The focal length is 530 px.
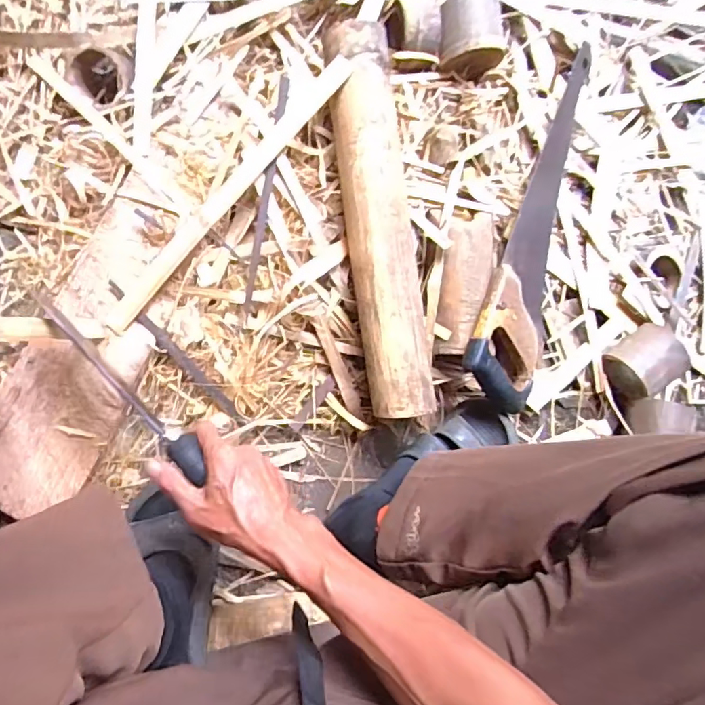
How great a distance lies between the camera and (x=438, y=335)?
25.19 inches

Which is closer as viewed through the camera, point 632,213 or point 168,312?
point 168,312

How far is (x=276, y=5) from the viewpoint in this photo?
0.657 meters

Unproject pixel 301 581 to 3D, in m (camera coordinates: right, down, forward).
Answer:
(-0.037, 0.168, 0.384)

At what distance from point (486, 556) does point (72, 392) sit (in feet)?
1.498

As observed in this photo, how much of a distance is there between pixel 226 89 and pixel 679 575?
651mm

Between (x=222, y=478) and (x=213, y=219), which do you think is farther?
(x=213, y=219)

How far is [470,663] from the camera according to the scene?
1.092 feet

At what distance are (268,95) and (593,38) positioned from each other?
0.460 m

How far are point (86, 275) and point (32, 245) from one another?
0.082 meters

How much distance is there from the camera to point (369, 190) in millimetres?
578

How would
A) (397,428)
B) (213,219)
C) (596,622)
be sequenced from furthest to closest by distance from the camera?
(397,428), (213,219), (596,622)

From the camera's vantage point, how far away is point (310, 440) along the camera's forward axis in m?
0.661

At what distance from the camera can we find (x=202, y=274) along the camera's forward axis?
60.0cm

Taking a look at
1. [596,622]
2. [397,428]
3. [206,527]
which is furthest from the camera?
[397,428]

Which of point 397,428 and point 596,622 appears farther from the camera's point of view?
point 397,428

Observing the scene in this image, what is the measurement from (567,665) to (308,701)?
17.4 centimetres

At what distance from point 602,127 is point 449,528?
1.949 feet

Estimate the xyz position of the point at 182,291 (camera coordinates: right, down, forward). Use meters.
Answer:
(-0.189, -0.067, 0.585)

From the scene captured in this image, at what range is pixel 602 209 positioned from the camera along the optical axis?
719mm

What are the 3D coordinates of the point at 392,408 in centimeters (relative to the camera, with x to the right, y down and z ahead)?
(4.4, 6.2, 58.1)

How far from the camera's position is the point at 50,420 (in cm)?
57.2

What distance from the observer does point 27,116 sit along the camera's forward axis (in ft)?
2.037
